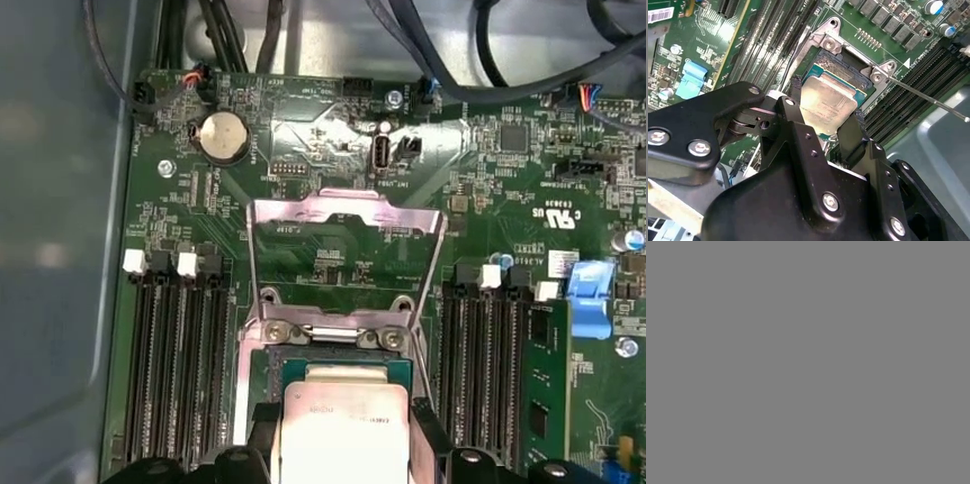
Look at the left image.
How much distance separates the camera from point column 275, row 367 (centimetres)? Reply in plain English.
In this image, the depth of point column 275, row 367 is roughly 17.1 centimetres.
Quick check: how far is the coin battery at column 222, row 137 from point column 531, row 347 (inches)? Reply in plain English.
The real-world distance between the coin battery at column 222, row 137 and point column 531, row 347 is approximately 5.8 inches.
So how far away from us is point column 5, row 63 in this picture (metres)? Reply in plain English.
Along the camera's viewing axis, point column 5, row 63 is 0.111 metres out.
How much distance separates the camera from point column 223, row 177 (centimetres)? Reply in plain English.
In camera coordinates, point column 223, row 177 has a depth of 18.7 centimetres.
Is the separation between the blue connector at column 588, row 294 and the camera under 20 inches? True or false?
True.
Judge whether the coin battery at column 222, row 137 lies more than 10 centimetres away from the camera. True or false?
True.
